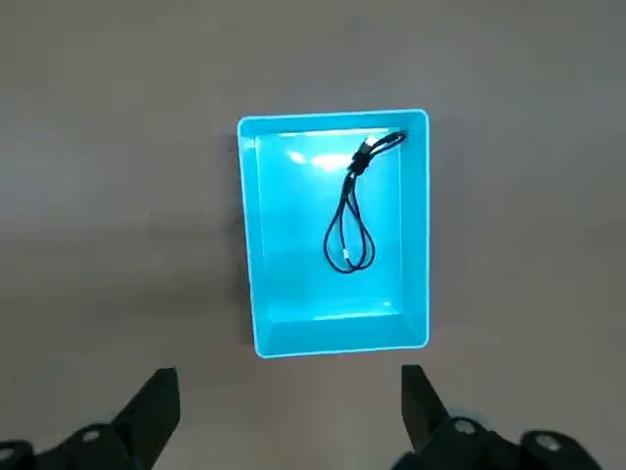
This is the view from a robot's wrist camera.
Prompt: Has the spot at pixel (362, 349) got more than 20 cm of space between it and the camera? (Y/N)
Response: Y

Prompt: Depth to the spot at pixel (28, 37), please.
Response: approx. 53.3 cm

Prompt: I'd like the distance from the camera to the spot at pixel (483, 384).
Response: approx. 64.3 cm

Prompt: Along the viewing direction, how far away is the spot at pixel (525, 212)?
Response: approx. 59.8 cm

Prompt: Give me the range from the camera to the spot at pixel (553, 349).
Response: approx. 63.7 cm

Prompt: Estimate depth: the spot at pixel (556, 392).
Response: approx. 64.9 cm

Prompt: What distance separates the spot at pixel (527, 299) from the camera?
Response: approx. 62.1 cm

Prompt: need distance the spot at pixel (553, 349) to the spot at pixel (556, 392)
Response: approx. 8.0 cm

